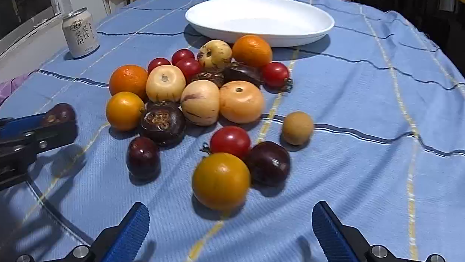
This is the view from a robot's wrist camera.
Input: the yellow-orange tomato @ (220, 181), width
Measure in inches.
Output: 1.4 in
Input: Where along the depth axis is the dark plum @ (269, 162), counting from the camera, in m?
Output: 0.152 m
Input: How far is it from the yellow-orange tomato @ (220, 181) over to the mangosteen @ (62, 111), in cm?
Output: 14.4 cm
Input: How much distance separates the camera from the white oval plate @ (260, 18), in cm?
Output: 39.8 cm
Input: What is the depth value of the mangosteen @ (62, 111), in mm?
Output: 152 mm
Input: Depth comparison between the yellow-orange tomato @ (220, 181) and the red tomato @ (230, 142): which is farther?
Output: the red tomato
